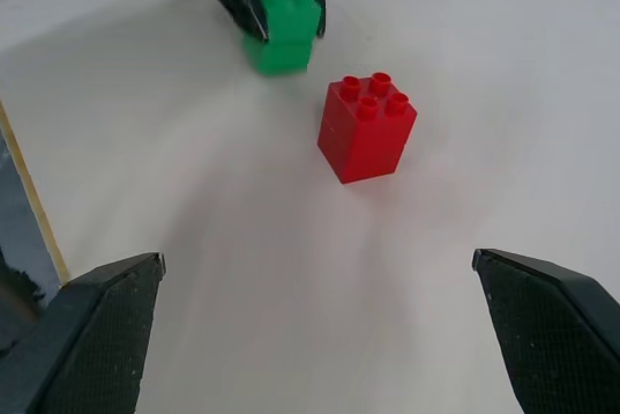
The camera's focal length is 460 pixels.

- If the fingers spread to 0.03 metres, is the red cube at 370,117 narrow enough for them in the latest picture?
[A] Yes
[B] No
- B
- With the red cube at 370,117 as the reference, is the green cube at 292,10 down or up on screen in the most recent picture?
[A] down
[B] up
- B
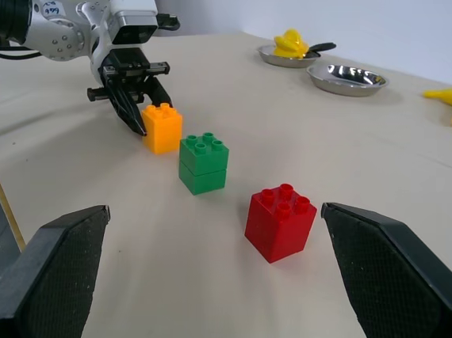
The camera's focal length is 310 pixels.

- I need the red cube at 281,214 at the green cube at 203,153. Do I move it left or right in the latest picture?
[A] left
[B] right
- A
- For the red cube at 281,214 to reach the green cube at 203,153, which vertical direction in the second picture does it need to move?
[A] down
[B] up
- B
